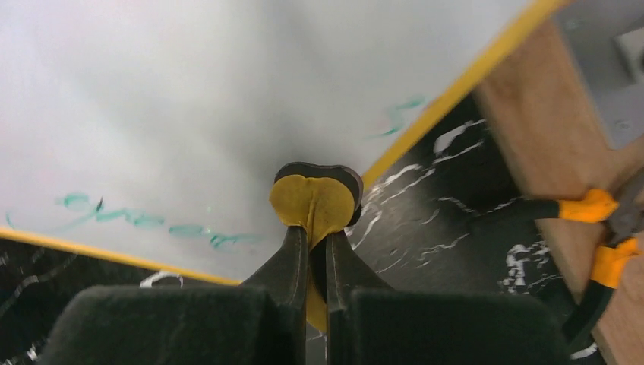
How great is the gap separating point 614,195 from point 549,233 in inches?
1.85

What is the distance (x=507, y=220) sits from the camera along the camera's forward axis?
0.218 meters

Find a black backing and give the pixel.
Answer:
(349, 177)

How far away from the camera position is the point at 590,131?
21.9 cm

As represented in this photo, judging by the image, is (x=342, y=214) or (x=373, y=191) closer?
(x=342, y=214)

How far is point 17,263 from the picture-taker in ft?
0.713

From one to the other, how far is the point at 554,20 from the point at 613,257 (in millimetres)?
160

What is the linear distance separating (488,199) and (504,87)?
3.03 inches

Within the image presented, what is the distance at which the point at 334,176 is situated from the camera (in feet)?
0.385

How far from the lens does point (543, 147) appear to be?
21.9cm

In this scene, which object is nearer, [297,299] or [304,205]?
[297,299]

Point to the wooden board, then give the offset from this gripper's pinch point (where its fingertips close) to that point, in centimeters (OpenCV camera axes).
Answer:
(547, 130), offset (15.8, -5.5, 6.8)

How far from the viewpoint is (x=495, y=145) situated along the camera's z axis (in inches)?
9.02

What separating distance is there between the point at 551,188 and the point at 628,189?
47mm

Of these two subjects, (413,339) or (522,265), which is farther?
(522,265)

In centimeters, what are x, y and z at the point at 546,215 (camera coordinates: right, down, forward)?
(14.7, 1.9, 21.4)

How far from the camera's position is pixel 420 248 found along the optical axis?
23.4cm

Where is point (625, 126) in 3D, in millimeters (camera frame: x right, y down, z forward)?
(203, -40, 219)

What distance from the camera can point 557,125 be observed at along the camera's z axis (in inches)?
8.56
